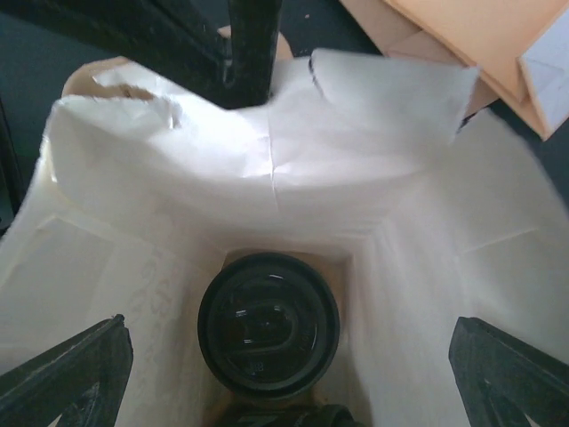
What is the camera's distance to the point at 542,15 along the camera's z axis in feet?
1.31

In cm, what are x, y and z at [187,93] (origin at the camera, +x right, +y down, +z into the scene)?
(-2.8, -3.6, 10.4)

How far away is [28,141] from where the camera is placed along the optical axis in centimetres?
37.6

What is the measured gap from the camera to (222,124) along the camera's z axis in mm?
116

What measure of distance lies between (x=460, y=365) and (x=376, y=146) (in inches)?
2.81

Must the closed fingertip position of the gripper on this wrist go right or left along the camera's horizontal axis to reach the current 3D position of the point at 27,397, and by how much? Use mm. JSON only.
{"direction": "left", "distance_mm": 46}

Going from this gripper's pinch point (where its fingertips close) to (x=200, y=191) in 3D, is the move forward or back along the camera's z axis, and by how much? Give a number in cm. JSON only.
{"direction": "forward", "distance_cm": 5.9}

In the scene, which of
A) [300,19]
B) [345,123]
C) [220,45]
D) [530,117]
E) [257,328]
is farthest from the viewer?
[300,19]

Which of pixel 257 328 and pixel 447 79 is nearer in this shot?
pixel 447 79

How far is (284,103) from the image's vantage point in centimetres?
10.7

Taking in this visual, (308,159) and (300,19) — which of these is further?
(300,19)

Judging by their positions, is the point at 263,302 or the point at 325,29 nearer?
the point at 263,302

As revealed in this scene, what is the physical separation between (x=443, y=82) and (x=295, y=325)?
0.16m

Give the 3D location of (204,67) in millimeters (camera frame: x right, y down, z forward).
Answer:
(-19, -36, 86)

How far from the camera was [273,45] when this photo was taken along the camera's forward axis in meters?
0.08

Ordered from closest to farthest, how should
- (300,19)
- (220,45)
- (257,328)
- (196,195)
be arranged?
1. (220,45)
2. (196,195)
3. (257,328)
4. (300,19)

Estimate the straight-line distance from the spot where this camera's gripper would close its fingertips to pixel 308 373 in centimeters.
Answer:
12.5

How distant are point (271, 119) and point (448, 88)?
0.173 feet

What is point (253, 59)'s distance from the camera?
3.23 inches

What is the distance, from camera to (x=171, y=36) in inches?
3.03

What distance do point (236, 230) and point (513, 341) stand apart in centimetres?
15.7

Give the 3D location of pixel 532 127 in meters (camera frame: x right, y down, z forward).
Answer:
(0.286, -0.099, 0.390)

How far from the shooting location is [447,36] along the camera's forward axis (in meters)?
0.40

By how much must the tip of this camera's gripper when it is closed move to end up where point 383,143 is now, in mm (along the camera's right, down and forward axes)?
(32, -57, 23)

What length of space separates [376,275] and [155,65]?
170 mm

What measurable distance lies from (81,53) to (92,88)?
13.5 centimetres

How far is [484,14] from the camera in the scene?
0.40 meters
